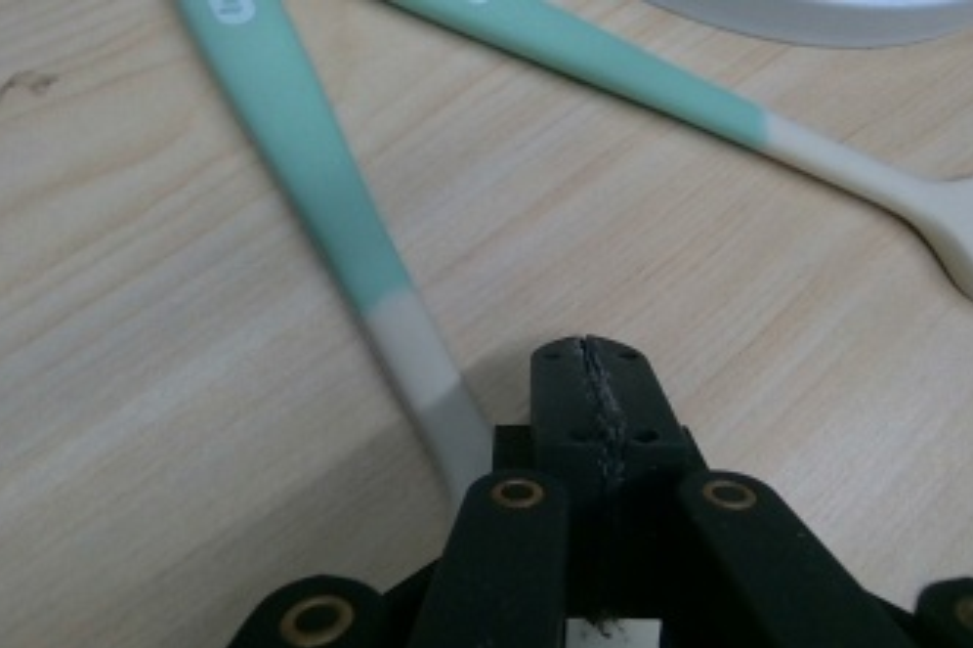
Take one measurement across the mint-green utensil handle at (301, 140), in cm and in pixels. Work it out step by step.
Physical size ≈ 1.5 cm
Edge pixels: (264, 161), (336, 121)
Apparent size = √((336 - 264)² + (161 - 121)²) = 82 px
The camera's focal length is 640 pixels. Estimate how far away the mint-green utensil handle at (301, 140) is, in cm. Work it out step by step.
Distance from the camera = focal length · physical size / apparent size = 640 · 1.5 / 82 = 11.7 cm
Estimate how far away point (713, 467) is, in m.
0.117
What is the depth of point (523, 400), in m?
0.115
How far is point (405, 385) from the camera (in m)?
0.112
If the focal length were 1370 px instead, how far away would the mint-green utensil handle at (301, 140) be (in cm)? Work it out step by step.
Distance from the camera = focal length · physical size / apparent size = 1370 · 1.5 / 82 = 25.1 cm
